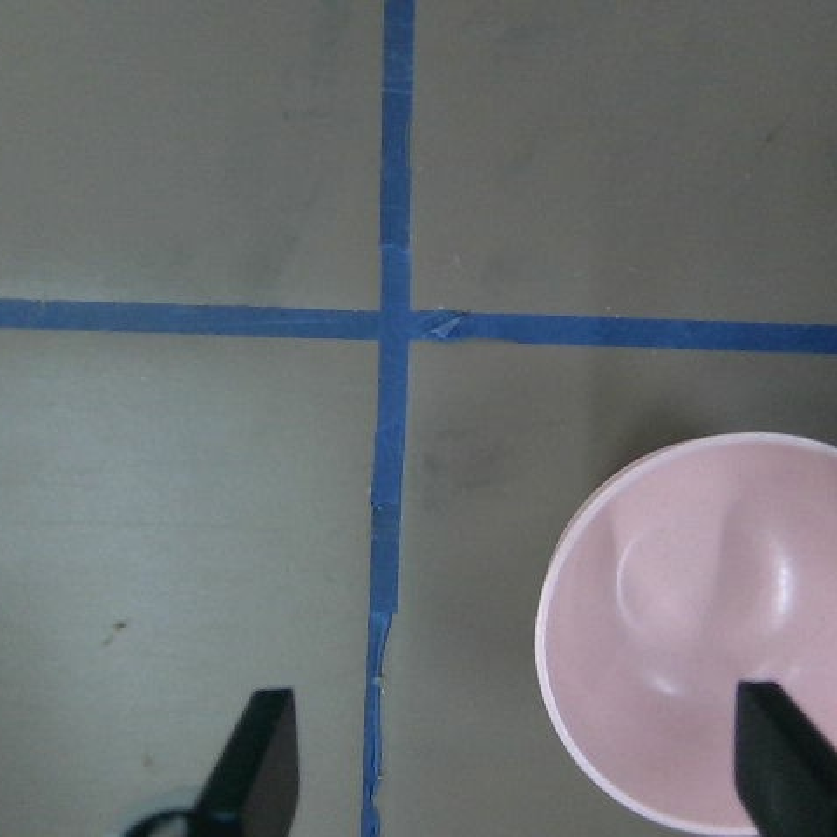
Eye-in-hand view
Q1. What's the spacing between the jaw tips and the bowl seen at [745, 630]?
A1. 0.154 meters

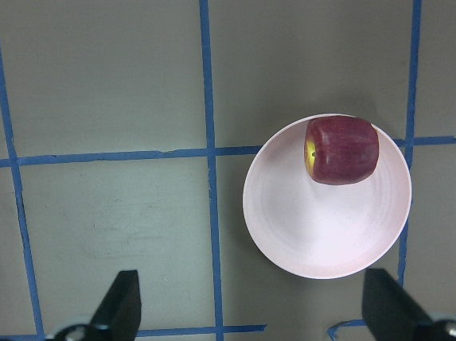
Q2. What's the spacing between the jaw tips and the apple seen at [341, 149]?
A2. 0.256 meters

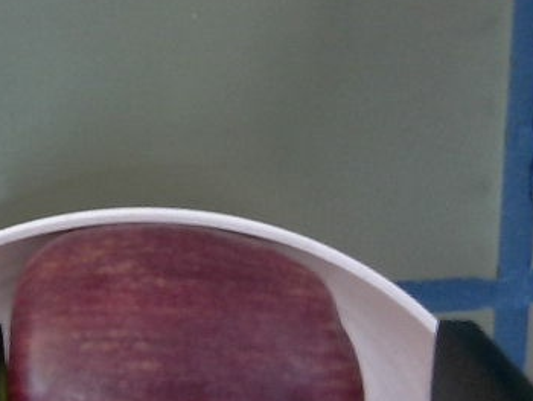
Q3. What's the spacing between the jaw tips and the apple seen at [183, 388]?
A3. 0.036 meters

